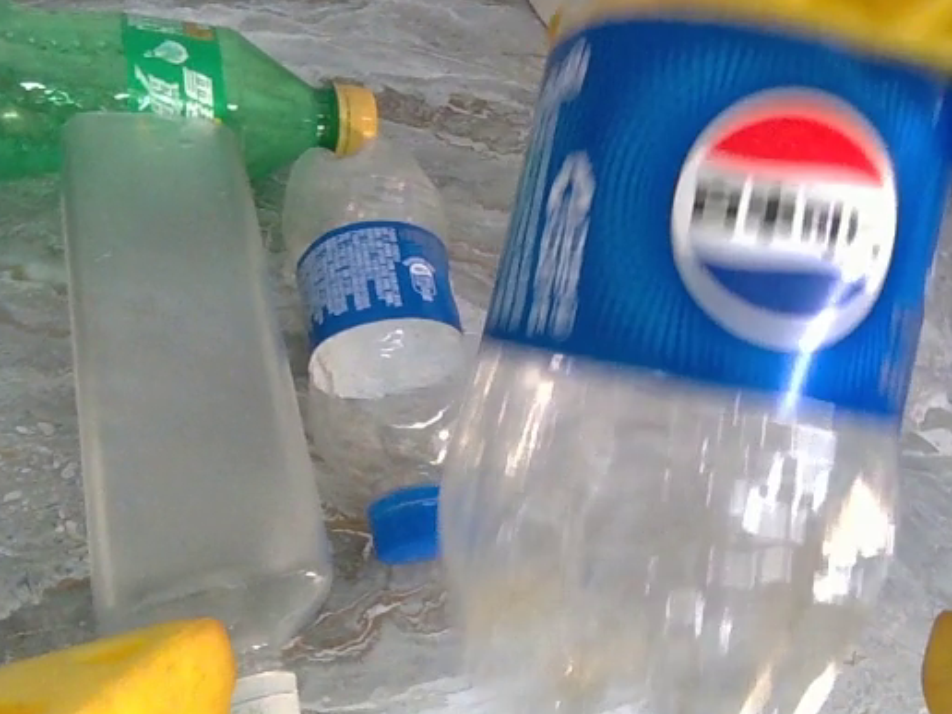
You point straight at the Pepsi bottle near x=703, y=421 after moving 15 mm right and 30 mm up.
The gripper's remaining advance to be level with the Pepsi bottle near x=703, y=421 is 9 mm.
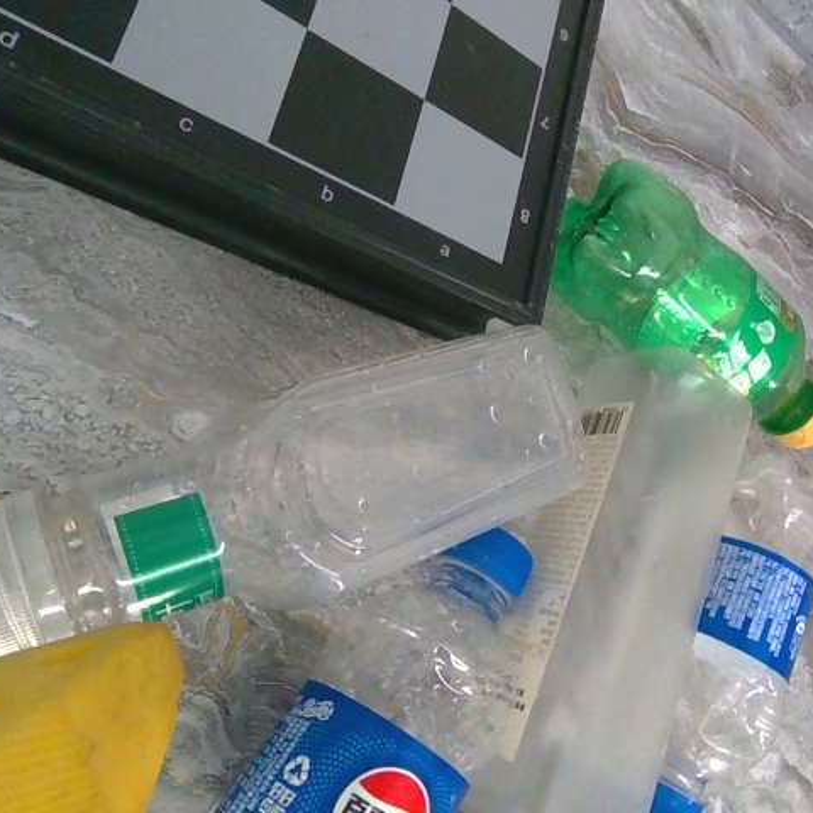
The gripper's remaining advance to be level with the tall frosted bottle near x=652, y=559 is 113 mm.
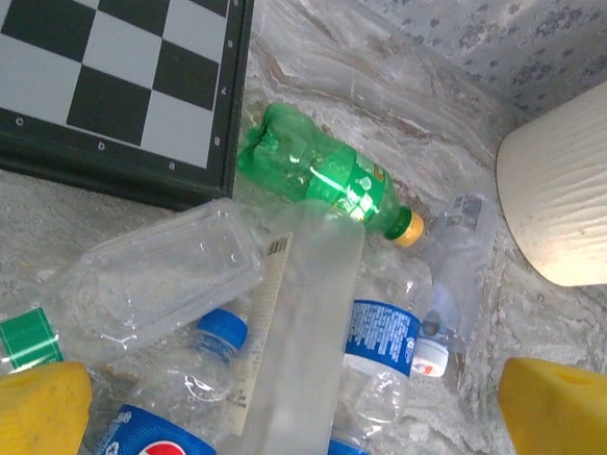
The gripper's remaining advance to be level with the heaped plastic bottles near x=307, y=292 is 145 mm.
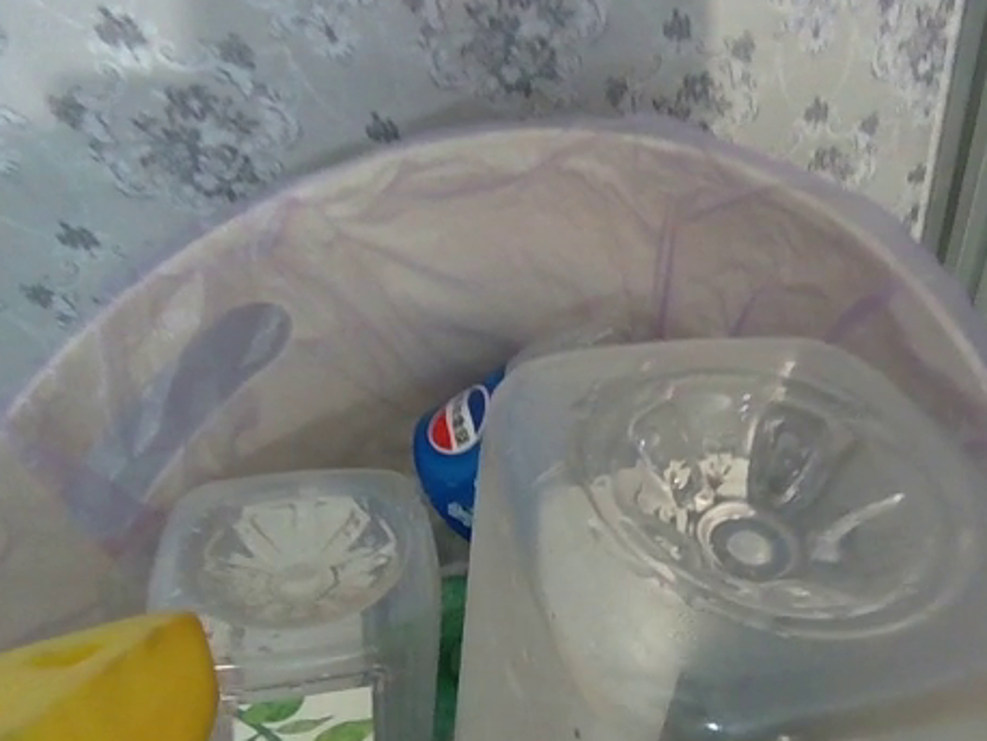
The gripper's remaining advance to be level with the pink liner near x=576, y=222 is 197 mm.
